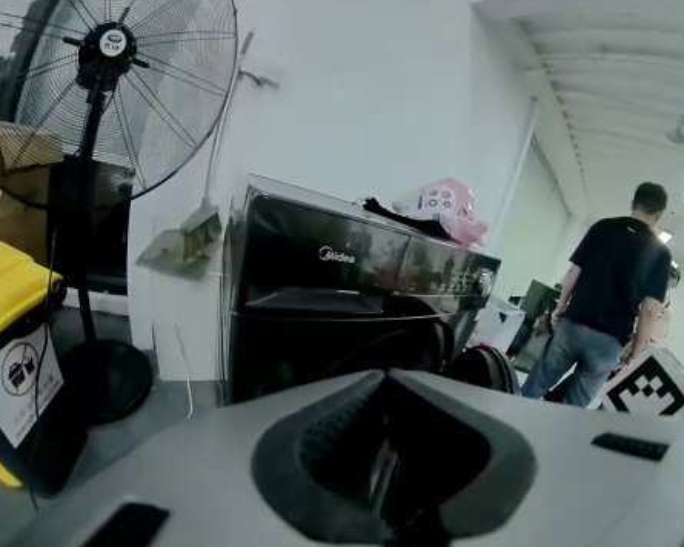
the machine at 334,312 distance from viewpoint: 30.9 centimeters
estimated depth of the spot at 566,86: 110.0 centimeters
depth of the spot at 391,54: 80.8 centimeters
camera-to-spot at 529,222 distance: 232.5 centimeters
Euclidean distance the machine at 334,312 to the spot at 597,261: 145.6 centimeters
